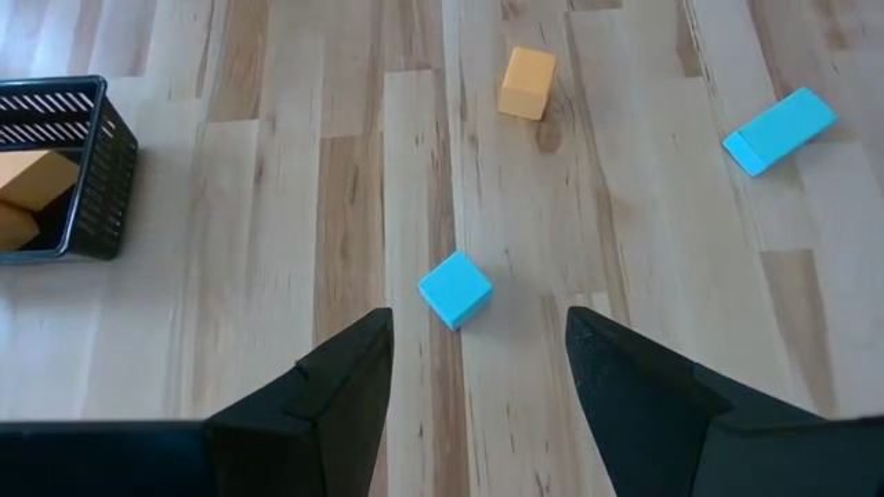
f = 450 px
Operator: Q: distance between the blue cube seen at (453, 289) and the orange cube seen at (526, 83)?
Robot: 13.6 centimeters
